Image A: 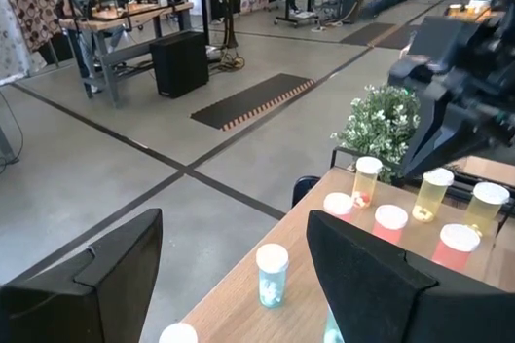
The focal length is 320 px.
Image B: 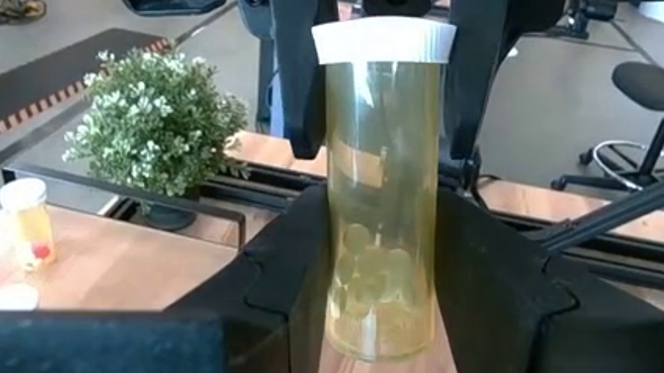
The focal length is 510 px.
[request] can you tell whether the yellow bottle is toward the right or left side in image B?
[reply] left
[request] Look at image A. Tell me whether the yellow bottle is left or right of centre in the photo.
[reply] right
